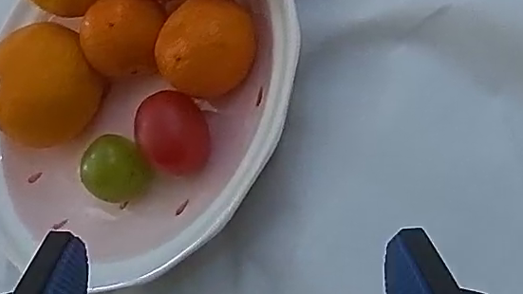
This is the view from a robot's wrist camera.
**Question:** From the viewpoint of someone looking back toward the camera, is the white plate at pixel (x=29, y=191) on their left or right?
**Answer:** Right.

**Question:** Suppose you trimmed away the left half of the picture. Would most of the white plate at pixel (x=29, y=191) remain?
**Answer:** No.

